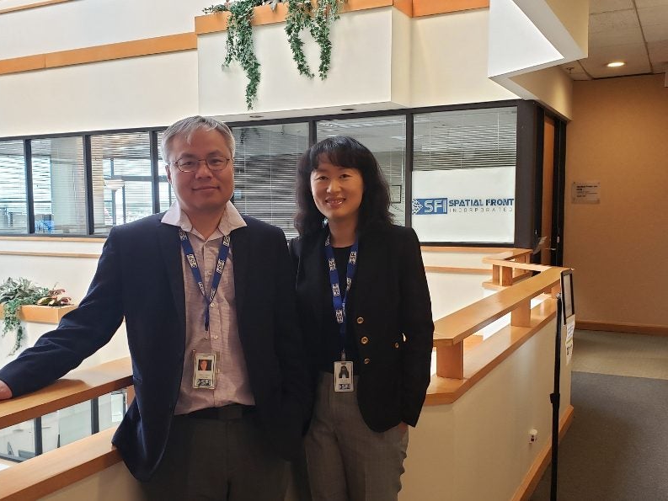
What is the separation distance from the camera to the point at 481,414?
289 cm

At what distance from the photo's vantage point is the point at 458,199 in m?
7.15

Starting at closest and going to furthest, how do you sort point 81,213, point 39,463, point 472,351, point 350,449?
point 39,463, point 350,449, point 472,351, point 81,213

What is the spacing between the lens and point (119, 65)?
28.9ft

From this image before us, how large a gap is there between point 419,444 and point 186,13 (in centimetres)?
727

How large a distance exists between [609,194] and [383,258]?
282 inches

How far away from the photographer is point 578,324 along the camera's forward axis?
856cm

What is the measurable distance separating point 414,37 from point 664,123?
3.26 metres

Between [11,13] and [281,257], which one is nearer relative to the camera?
[281,257]

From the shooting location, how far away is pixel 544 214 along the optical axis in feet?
25.3

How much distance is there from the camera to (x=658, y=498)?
146 inches

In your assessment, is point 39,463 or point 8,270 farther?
point 8,270

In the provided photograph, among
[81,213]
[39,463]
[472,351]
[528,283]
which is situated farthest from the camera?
[81,213]

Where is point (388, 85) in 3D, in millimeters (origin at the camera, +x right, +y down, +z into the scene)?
(559, -1696, 6782)

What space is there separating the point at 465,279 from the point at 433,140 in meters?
1.55

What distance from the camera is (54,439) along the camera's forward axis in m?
9.94

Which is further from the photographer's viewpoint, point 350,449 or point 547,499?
point 547,499

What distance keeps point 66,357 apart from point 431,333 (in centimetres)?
102

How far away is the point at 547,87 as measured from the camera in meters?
6.89

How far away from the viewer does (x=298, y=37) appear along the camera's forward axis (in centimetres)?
712

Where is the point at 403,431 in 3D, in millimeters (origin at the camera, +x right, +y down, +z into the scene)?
(211, 548, 2001)

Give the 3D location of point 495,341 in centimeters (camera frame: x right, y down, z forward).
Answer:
(83, 47, 343)

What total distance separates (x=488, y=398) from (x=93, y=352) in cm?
187
